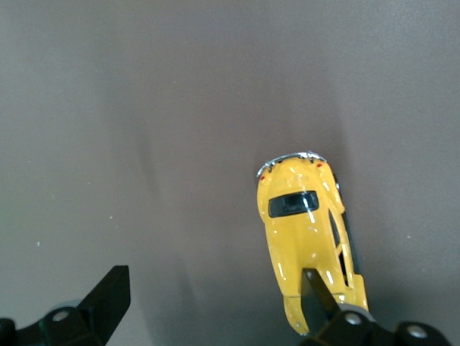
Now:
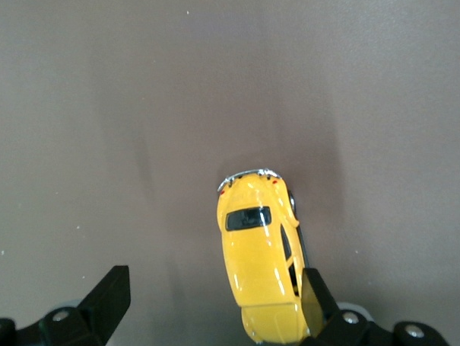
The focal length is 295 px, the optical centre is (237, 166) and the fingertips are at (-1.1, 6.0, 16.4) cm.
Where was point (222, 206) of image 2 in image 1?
[263, 192]
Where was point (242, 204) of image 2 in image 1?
[284, 189]
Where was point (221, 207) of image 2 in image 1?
[262, 193]
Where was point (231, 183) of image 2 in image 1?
[271, 168]
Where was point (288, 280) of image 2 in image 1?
[338, 268]
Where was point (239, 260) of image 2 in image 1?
[283, 248]
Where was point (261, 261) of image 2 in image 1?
[306, 249]
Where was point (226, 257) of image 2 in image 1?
[270, 245]
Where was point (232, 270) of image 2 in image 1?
[276, 259]
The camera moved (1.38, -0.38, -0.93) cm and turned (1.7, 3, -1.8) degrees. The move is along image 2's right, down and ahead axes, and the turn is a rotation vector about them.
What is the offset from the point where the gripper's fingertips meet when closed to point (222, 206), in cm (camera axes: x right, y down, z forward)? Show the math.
Same point in image 1: (263, 192)
Lens distortion: small
Without the rotation = (263, 192) rotated by (-1.7, -3, 1.8) degrees = (247, 201)
Shift in x = 247 − 222 = 25 px
Pixels from centre = 247 − 237 = 10 px
Depth = (focal length × move right − pixels from centre × move ahead) / shift = (295 × 1.38 − 10 × (-0.93)) / 25 = (407.1 − (-9.3)) / 25 = 416.4 / 25 = 16.7 cm
Right of the camera = (x − centre x) × depth / focal length = (222 − 237) × 16.7 / 295 = -0.8 cm
Down from the camera = (y − centre y) × depth / focal length = (206 − 166) × 16.7 / 295 = 2.3 cm
From the fingertips = (right, down, depth) − fingertips = (-0.8, 2.3, 16.7) − (-1.1, 6.0, 16.4) = (0.3, -3.7, 0.3) cm
Would the fingertips close on that exact spot? no
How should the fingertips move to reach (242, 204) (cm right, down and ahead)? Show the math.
Same point in image 1: (284, 189)
Lens distortion: small
Without the rotation = (284, 189) rotated by (-1.7, -3, 1.8) degrees = (268, 199)
Shift in x = 268 − 242 = 26 px
Pixels from centre = 268 − 237 = 31 px
Depth = (focal length × move right − pixels from centre × move ahead) / shift = (295 × 1.38 − 31 × (-0.93)) / 26 = (407.1 − (-28.83)) / 26 = 435.93 / 26 = 16.8 cm
Right of the camera = (x − centre x) × depth / focal length = (242 − 237) × 16.8 / 295 = 0.3 cm
Down from the camera = (y − centre y) × depth / focal length = (204 − 166) × 16.8 / 295 = 2.2 cm
From the fingertips = (right, down, depth) − fingertips = (0.3, 2.2, 16.8) − (-1.1, 6.0, 16.4) = (1.4, -3.8, 0.4) cm
Would the fingertips close on that exact spot? no
